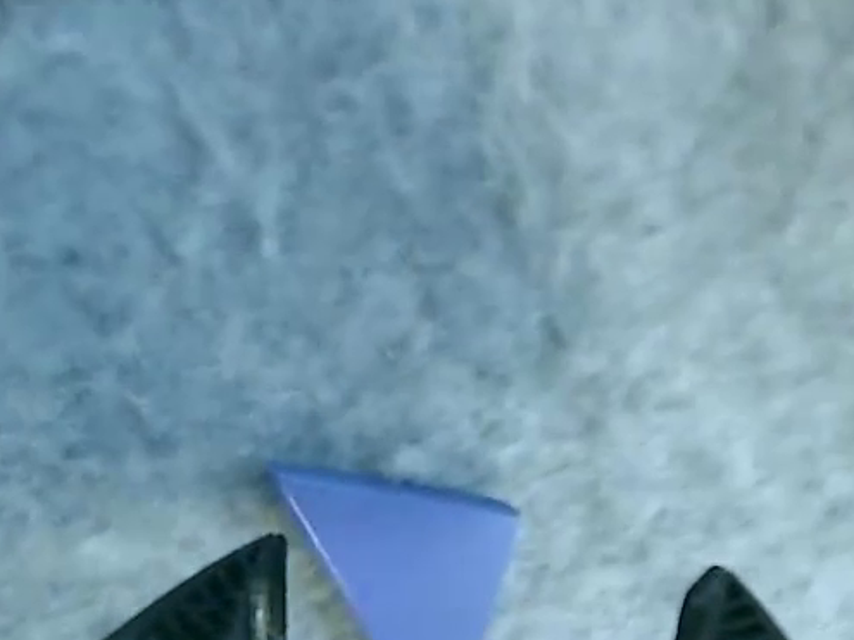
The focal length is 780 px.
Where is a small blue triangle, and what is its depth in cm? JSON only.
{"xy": [413, 577], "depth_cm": 13.4}
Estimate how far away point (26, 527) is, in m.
0.12
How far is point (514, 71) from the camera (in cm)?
13.5
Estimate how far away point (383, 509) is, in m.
0.13
